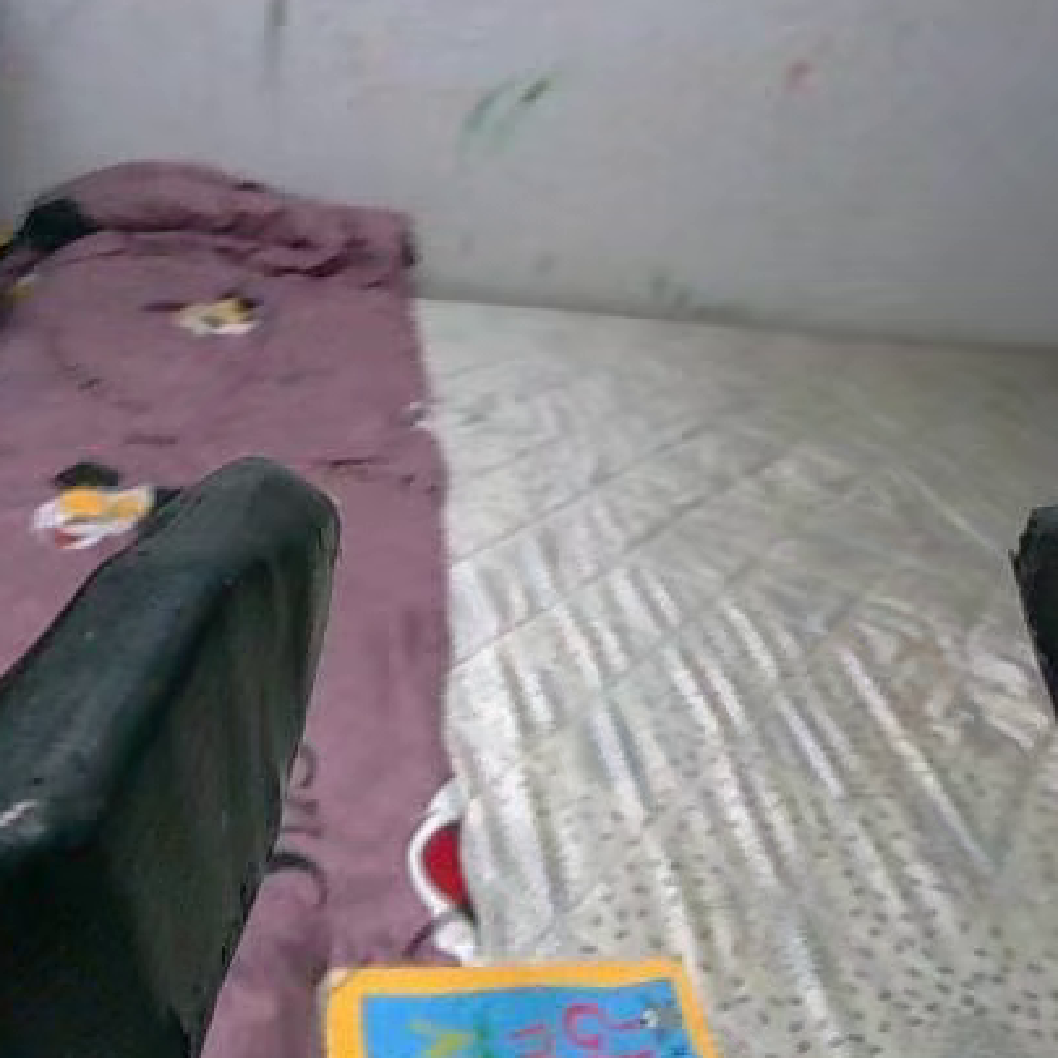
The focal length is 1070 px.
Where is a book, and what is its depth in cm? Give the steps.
Location: (523, 1043)
Edges: (325, 1035), (711, 1035)
Apparent span = 711 - 325 = 386 px
Physical span ~ 18.2 cm
Depth = focal length * physical span / apparent span = 1070 * 18.2 / 386 = 50.5 cm
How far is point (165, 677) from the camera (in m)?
0.064
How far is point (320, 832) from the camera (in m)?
0.554
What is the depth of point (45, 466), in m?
0.859
